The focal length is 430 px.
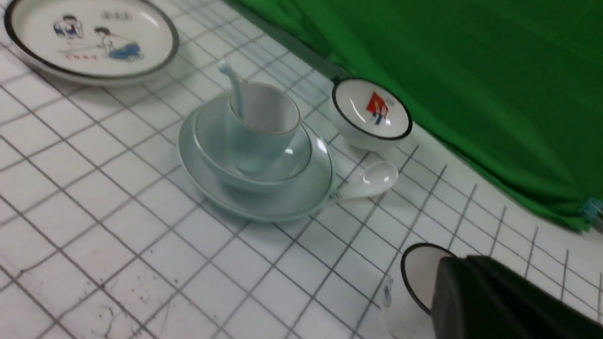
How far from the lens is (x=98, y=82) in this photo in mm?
463

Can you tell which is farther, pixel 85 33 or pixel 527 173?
pixel 527 173

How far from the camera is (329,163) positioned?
0.504 m

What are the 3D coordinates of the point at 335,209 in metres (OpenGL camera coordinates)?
(0.029, -0.037, -0.488)

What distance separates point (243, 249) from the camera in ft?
1.358

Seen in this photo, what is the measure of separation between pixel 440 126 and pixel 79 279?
0.508 metres

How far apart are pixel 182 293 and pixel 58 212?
13.1cm

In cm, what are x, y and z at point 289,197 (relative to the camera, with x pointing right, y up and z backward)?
(-2.3, -2.1, -46.3)

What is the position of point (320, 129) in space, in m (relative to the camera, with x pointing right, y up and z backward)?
(0.013, 0.064, -0.568)

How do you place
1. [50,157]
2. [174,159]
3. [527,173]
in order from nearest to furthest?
[50,157] < [174,159] < [527,173]

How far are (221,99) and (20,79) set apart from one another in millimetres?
213

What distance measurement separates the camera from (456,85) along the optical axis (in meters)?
0.605

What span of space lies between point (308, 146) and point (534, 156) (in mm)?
337

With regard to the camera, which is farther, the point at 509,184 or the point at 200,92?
the point at 509,184

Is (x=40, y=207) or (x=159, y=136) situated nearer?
(x=40, y=207)

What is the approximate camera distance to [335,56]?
2.195 feet

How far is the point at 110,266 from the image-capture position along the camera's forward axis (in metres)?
0.361

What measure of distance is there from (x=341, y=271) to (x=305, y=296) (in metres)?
0.051

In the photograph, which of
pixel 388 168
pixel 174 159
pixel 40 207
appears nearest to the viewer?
pixel 40 207

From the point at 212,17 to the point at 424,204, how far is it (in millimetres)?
412

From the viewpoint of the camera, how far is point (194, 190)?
0.440 metres

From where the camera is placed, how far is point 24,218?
36.3 centimetres

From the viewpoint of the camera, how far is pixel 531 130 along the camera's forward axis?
582 mm
